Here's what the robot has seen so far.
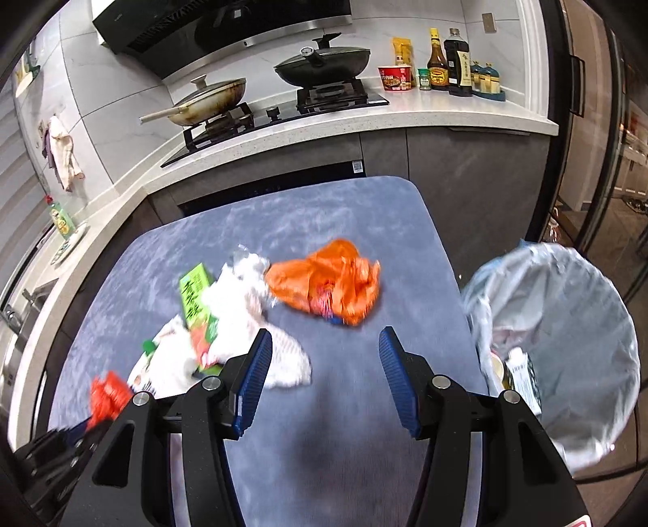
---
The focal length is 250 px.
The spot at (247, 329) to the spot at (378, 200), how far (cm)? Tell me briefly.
26.0cm
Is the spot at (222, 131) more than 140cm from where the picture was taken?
nope
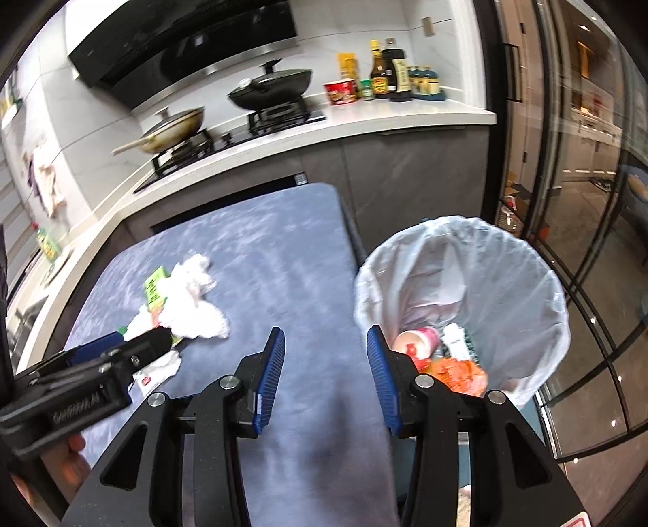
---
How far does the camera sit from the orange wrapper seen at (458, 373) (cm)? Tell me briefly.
28.6cm from the camera.
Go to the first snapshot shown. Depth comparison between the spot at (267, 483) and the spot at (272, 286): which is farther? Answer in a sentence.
I think the spot at (272, 286).
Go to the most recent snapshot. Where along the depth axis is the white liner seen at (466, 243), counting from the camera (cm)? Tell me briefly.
Roughly 30.5cm from the viewpoint.
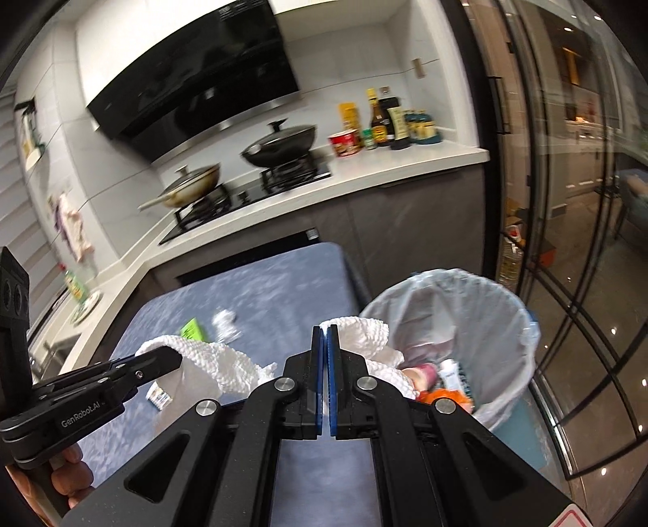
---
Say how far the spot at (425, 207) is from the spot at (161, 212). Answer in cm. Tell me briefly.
128.4cm or so.
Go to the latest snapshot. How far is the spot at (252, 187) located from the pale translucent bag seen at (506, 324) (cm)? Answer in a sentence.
My estimate is 106.3cm.
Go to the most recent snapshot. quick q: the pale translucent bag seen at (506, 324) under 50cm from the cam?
yep
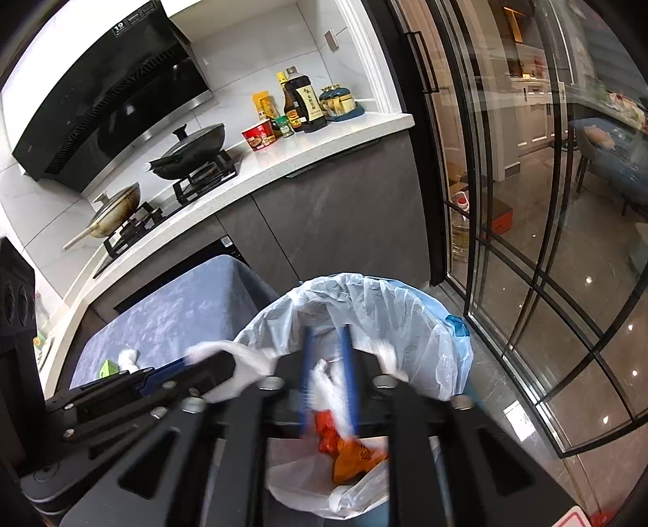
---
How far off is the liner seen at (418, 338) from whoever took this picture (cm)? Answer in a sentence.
That's 25.2cm.
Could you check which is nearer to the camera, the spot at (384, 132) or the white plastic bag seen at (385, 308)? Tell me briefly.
The white plastic bag seen at (385, 308), it seems.
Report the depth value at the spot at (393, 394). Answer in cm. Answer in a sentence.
I'd estimate 7.1cm.
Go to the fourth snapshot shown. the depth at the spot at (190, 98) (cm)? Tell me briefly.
78.7cm.
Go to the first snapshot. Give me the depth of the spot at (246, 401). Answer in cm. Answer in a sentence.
That's 7.2cm.
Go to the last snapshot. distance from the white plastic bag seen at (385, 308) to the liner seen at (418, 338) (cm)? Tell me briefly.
Roughly 5.3cm in a straight line.
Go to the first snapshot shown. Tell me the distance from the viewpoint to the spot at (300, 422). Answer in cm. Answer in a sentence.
Its depth is about 17.2cm.
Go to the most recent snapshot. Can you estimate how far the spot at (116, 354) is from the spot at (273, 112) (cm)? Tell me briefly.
Around 108.4cm, point to point.
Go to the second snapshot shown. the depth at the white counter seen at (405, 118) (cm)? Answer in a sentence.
It's 57.3cm away.
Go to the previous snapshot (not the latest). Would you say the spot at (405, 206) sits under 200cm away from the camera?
yep
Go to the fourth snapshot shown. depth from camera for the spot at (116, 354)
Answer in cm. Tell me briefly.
Maybe 37.8cm.
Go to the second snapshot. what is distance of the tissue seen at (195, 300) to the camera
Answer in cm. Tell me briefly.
Close to 26.5cm.
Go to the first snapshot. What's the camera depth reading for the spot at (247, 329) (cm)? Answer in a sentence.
I'd say 18.5cm.
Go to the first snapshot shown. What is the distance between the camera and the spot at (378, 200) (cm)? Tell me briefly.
Estimated at 35.0cm.
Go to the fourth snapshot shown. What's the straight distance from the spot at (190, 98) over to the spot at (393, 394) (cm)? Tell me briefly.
Around 124.0cm, point to point.
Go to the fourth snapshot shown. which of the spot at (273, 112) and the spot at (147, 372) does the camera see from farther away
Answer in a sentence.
The spot at (273, 112) is the more distant one.
